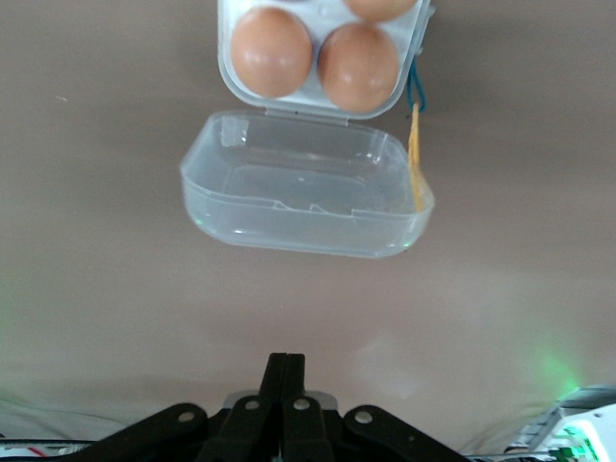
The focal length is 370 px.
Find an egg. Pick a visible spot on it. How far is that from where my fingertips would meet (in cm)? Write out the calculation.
Where the fingertips would meet: at (287, 376), depth ≈ 16.4 cm
Egg: at (270, 40), depth ≈ 17.6 cm
Ahead = object depth - fingertip depth = 17.6 - 16.4 = 1.2 cm
Right of the fingertips ≈ -0.9 cm
Down from the fingertips ≈ -15.4 cm
Distance = √(ahead² + right² + down²) = √(1.2² + (-0.9)² + (-15.4)²) = 15.5 cm
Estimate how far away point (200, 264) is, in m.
0.338
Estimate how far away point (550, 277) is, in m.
0.362
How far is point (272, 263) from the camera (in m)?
0.340
